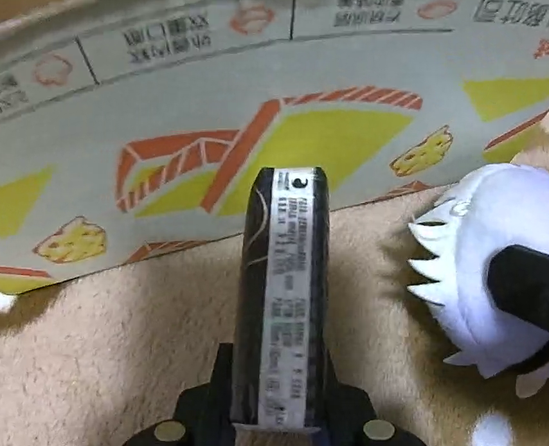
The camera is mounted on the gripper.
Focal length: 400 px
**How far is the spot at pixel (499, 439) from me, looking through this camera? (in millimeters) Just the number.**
117

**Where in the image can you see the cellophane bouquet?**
Not visible

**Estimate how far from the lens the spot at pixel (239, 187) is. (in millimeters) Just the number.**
123

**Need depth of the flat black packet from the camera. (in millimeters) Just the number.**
85

